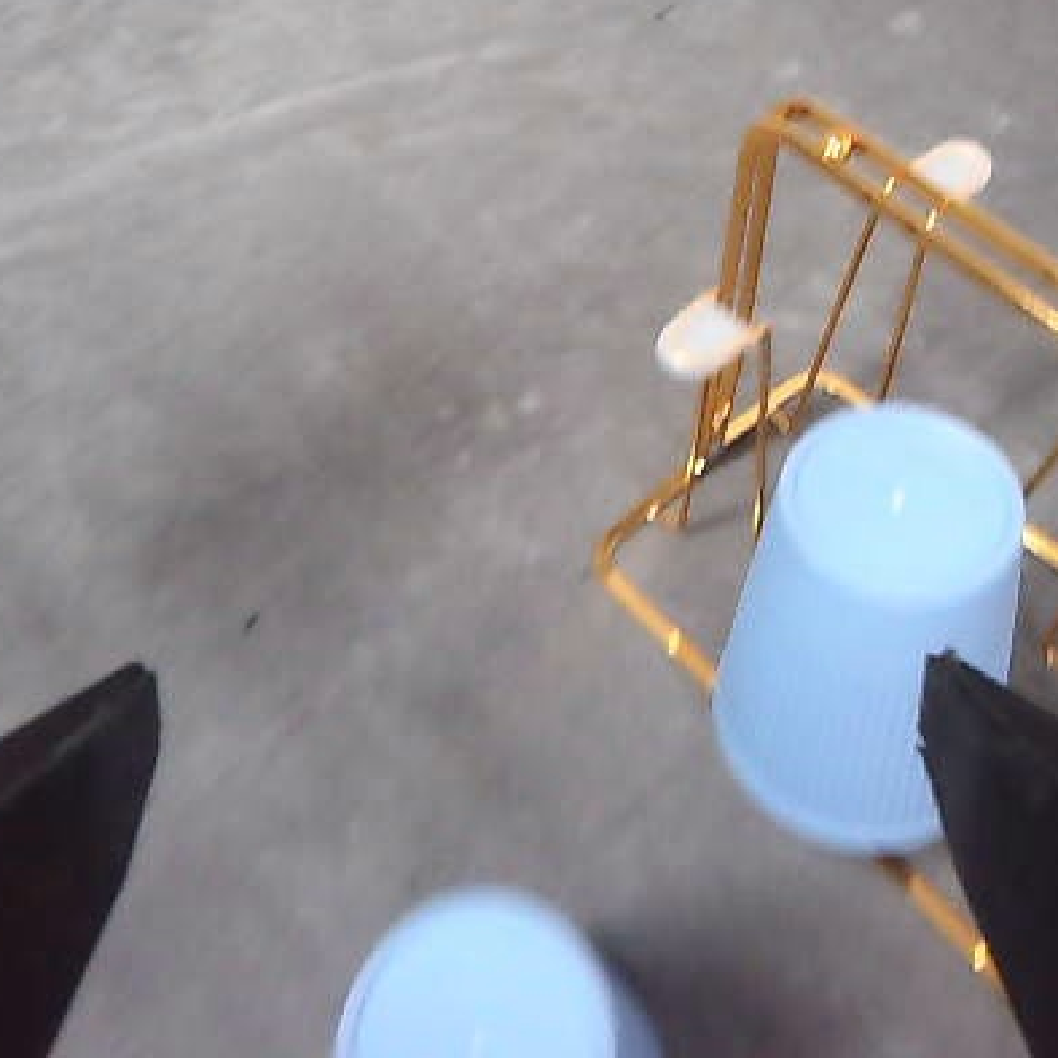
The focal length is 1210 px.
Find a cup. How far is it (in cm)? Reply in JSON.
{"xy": [884, 562], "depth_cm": 27.8}
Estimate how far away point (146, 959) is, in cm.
37.5
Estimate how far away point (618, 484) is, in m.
0.464
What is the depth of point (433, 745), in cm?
40.9
